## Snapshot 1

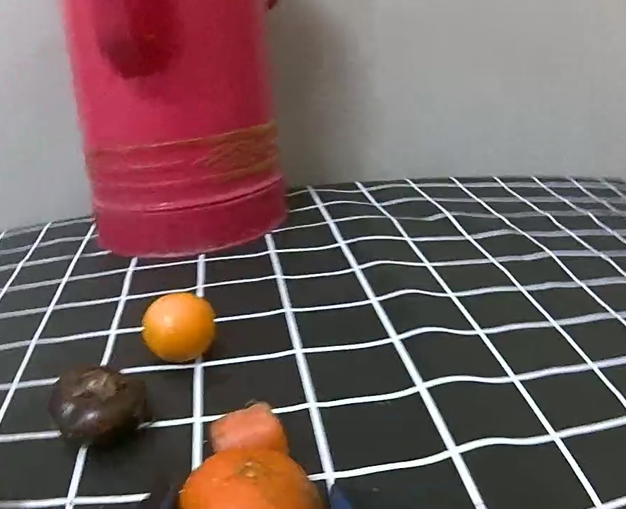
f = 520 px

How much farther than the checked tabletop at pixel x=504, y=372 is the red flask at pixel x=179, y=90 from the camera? By about 3.5 in.
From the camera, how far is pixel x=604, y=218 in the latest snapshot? 16.5 in from the camera.
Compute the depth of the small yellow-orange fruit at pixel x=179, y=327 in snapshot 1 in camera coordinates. 8.8 in from the camera.
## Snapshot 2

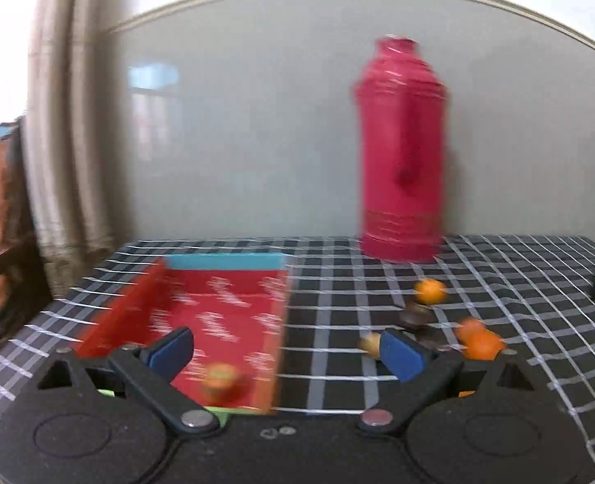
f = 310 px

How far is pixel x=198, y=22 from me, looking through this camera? Estimated at 19.9 in.
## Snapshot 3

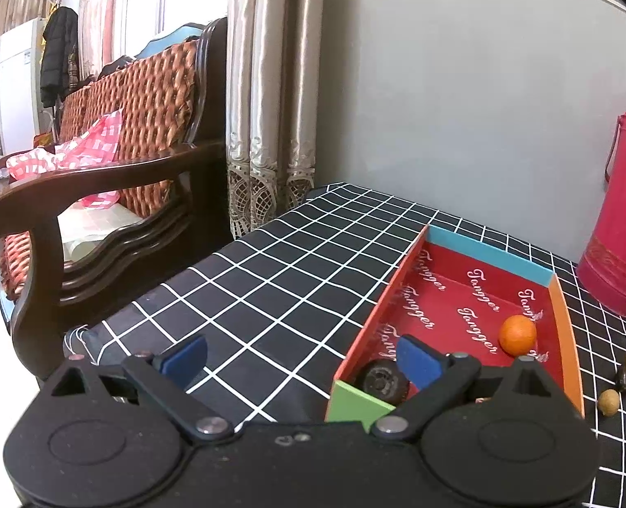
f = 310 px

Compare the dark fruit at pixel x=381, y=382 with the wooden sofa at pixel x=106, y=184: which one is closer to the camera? Closer: the dark fruit
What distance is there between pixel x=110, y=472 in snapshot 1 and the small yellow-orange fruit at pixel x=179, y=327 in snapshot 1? roughly 2.9 in
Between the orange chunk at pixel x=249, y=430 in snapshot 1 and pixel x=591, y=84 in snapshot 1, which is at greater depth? Pixel x=591, y=84 in snapshot 1 is the farther one.
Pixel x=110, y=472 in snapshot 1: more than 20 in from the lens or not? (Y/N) N
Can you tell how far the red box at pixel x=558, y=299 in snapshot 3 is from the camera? Maybe 9.0 in.
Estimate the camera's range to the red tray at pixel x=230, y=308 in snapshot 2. Roughly 14.0 in.
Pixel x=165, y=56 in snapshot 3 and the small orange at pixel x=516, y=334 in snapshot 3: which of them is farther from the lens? Probably pixel x=165, y=56 in snapshot 3.
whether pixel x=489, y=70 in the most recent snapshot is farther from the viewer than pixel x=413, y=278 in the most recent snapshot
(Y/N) Y
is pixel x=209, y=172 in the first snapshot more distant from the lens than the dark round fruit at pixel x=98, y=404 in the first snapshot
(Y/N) Y
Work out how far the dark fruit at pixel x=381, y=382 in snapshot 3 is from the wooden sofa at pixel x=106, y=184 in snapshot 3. That's roughly 20.6 in.
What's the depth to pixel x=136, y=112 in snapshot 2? About 22.7 in.
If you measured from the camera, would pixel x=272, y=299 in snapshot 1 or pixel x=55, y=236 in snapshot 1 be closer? Pixel x=272, y=299 in snapshot 1 is in front.
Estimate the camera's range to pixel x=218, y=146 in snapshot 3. Around 24.9 in.
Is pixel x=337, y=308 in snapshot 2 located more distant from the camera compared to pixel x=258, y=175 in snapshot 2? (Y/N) N
